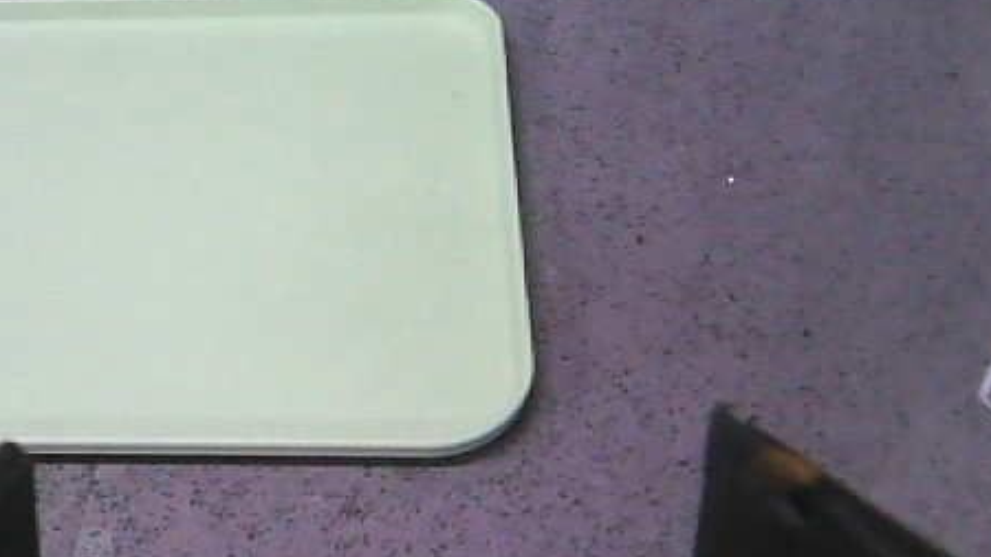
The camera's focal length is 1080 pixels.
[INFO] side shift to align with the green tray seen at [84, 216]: 4.2 in to the left
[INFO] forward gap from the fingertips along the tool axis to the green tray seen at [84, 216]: 12.0 in
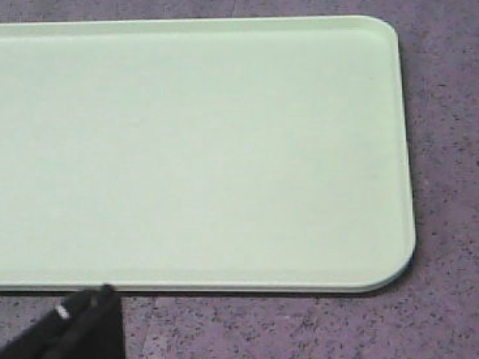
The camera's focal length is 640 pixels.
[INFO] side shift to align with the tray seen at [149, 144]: 4.3 in to the left
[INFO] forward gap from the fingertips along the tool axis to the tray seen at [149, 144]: 12.3 in
